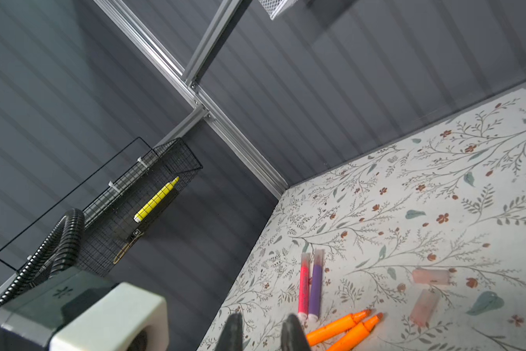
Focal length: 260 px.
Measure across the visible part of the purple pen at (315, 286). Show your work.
Actual size: about 13.0 cm
Edge pixels: (313, 322), (319, 249)
Size in pixels = sqrt((319 - 313)^2 + (322 - 249)^2) = 73 px
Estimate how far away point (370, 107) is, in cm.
61.4
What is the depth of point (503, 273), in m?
0.266
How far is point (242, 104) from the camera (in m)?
0.799
